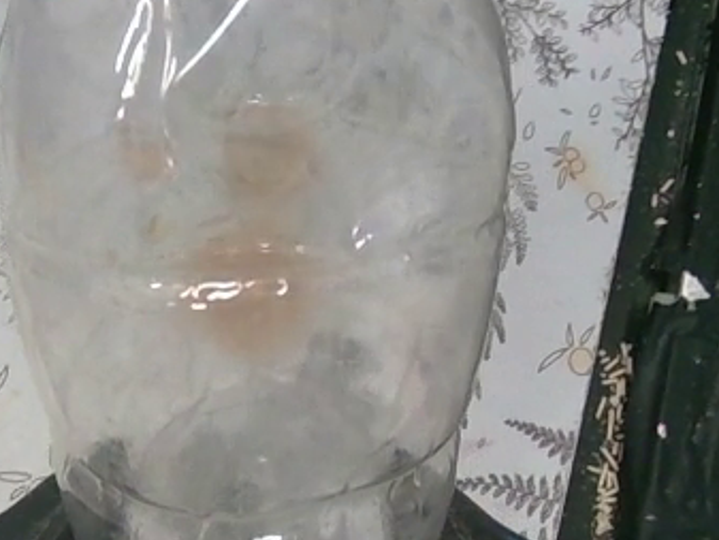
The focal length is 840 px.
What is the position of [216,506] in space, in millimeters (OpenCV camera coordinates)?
(-16, 26, 88)

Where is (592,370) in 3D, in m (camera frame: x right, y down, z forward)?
(0.071, 0.031, 0.264)

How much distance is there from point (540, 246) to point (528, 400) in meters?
0.049

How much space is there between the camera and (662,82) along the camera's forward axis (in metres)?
0.298

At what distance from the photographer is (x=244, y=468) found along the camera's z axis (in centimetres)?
8.8

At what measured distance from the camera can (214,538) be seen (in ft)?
0.291

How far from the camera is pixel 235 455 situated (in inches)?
3.49

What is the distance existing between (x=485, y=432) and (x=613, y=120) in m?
0.111

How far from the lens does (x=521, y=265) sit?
269 mm

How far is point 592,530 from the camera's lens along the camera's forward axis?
0.261 meters

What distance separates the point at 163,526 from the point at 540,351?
7.40 inches

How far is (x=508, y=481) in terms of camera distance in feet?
0.818

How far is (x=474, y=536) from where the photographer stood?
10.1 cm

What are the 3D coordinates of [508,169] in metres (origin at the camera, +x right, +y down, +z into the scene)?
(0.046, -0.030, 0.273)

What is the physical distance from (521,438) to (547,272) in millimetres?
53

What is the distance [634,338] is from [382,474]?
201 millimetres

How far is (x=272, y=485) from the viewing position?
8.9 centimetres
